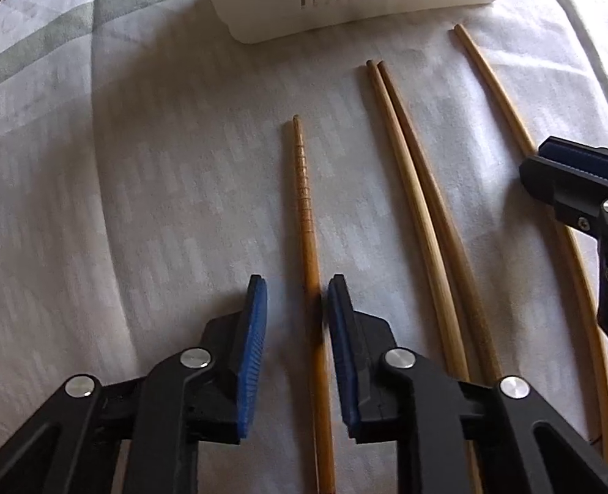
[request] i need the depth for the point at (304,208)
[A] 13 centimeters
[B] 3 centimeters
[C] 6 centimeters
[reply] [A] 13 centimeters
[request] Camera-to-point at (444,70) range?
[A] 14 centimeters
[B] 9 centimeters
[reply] [A] 14 centimeters
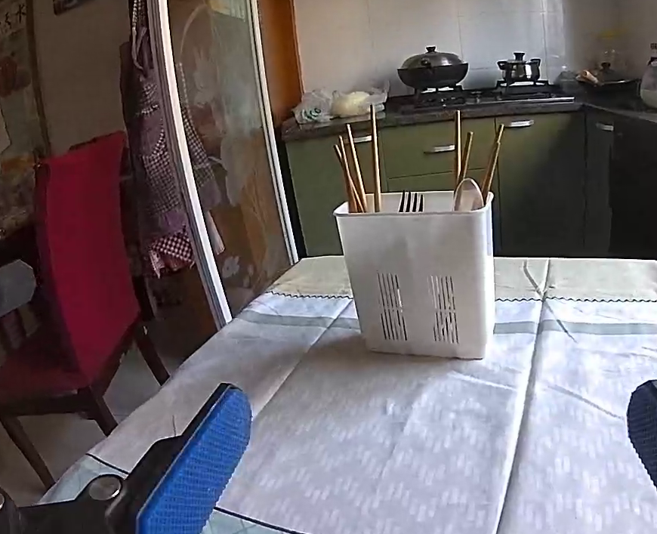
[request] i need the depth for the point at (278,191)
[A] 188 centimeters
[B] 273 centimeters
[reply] [A] 188 centimeters
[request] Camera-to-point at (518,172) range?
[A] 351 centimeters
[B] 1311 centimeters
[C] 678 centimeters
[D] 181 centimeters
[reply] [D] 181 centimeters
